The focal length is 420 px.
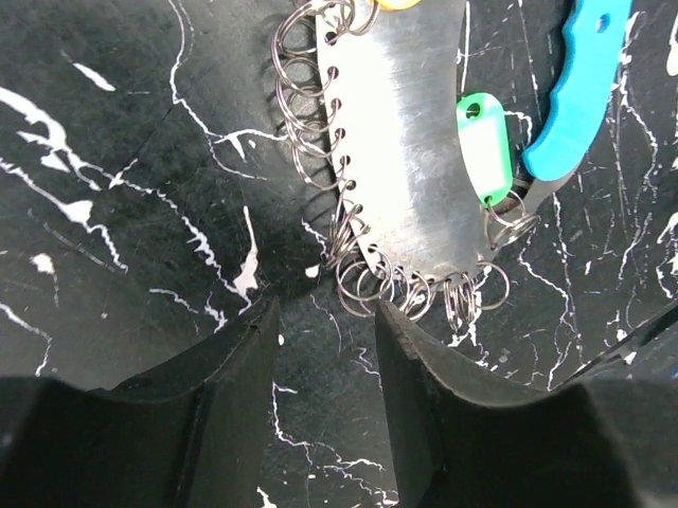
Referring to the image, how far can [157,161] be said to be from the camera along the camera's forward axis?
127 mm

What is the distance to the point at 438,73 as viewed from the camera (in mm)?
144

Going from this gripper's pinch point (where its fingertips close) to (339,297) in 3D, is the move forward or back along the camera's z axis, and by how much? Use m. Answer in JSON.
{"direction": "forward", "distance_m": 0.028}

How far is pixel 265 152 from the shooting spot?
0.450 feet

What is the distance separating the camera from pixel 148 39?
0.112 metres

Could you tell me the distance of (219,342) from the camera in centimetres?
9.9

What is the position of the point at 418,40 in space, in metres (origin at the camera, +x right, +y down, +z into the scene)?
(0.029, -0.072, 0.136)

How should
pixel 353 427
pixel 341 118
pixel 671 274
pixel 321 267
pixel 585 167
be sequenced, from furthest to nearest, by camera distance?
1. pixel 671 274
2. pixel 353 427
3. pixel 585 167
4. pixel 321 267
5. pixel 341 118

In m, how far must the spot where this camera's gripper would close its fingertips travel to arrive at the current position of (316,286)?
0.022

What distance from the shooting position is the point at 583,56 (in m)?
0.156

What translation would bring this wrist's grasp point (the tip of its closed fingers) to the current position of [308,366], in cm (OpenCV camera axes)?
(-0.8, 3.2, 4.1)

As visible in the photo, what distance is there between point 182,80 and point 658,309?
32.6cm

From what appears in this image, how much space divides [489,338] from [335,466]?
0.113 m

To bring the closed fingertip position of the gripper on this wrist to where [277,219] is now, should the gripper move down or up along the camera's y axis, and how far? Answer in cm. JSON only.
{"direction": "up", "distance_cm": 3.2}

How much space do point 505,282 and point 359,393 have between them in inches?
3.68

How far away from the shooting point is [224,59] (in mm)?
120

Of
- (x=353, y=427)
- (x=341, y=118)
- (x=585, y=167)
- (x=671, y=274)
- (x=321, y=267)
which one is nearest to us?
(x=341, y=118)

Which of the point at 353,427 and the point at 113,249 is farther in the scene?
the point at 353,427

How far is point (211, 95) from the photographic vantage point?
124 millimetres

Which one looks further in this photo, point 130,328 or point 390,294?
point 390,294

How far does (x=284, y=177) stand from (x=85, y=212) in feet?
0.208

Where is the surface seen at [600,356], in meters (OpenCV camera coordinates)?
(0.186, 0.068, 0.284)

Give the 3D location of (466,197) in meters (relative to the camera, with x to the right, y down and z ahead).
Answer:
(0.057, -0.025, 0.175)

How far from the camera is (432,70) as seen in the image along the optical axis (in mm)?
143

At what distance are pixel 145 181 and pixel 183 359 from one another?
0.066 metres

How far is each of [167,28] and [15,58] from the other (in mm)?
38
